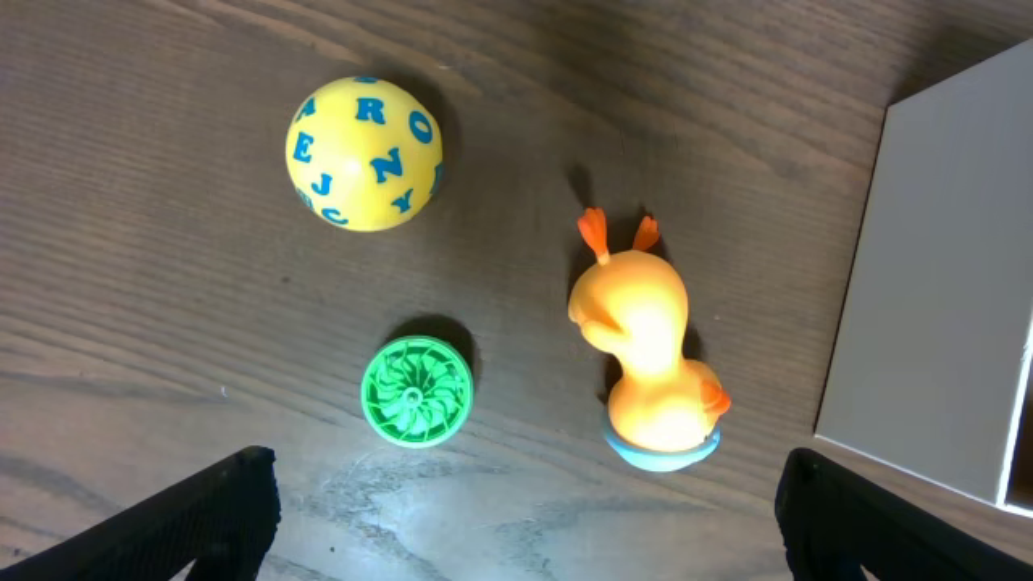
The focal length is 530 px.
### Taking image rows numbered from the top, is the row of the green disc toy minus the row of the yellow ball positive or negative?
Positive.

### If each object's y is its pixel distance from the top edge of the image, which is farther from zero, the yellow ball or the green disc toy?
The green disc toy.

